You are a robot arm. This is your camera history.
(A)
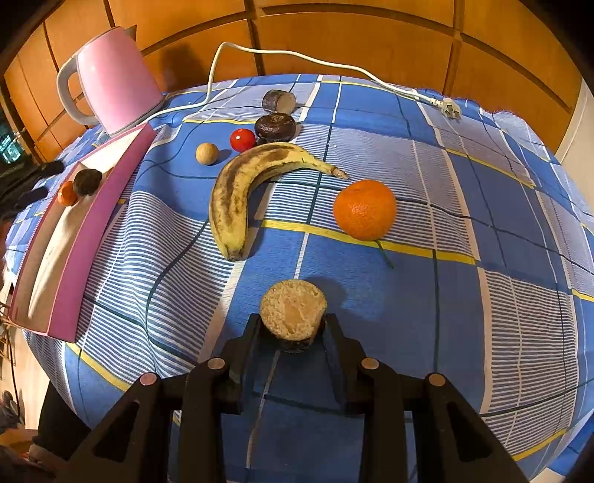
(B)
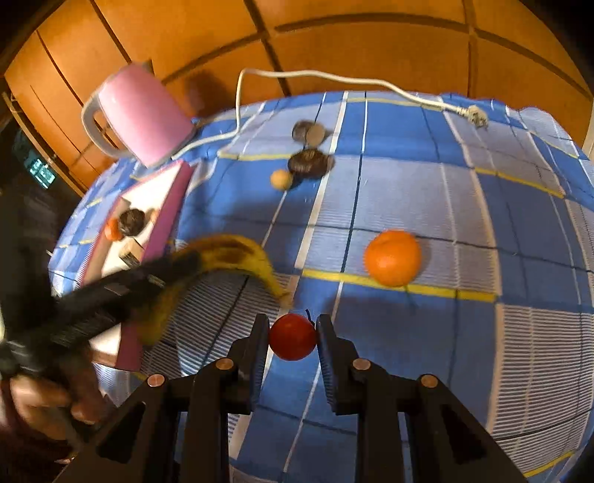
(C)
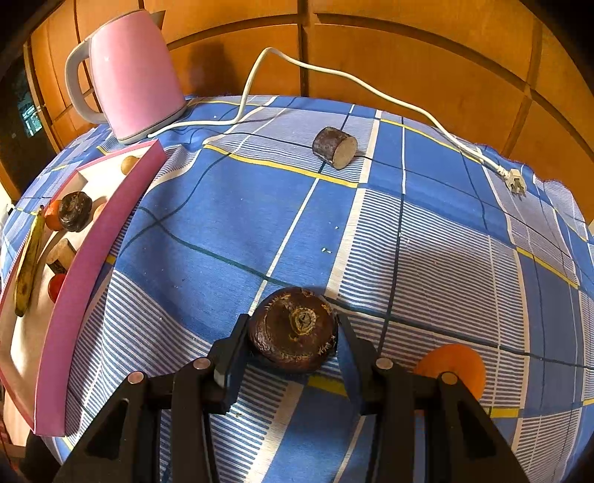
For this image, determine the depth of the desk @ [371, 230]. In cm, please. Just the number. 15.9
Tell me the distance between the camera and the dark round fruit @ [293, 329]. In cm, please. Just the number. 10.1
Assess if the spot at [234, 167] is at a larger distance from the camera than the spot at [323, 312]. Yes.
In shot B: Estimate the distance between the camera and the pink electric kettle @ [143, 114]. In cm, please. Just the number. 30.1
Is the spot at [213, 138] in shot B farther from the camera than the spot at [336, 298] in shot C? Yes.
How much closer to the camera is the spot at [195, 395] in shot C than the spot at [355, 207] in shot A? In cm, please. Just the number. 6.9
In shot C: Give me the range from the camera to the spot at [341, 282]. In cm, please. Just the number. 13.7
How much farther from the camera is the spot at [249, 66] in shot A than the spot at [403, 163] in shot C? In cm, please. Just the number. 14.4
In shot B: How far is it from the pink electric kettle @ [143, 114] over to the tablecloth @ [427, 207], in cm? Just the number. 48.5
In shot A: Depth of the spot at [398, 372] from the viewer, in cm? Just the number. 10.5
